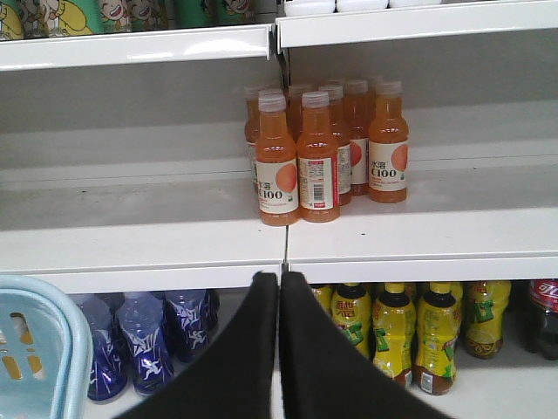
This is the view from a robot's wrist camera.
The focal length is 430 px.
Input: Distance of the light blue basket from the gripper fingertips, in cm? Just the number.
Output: 23.0
